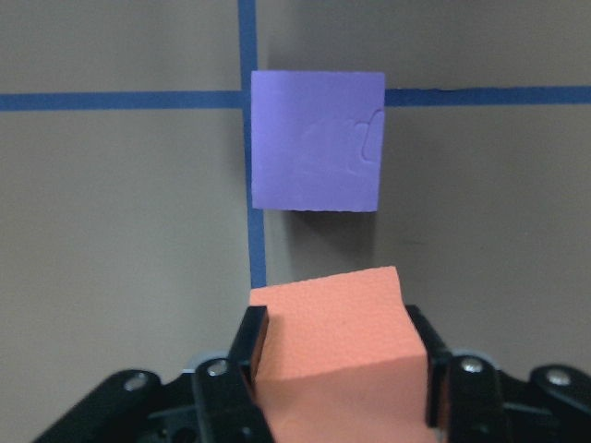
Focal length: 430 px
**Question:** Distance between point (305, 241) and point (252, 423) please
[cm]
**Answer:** 18.9 centimetres

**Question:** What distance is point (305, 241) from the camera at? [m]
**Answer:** 0.267 metres

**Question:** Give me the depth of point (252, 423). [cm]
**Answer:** 8.1 centimetres

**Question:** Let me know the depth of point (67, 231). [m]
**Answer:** 0.270 metres

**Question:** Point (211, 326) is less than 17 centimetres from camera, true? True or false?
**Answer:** False

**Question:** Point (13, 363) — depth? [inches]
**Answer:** 11.5 inches

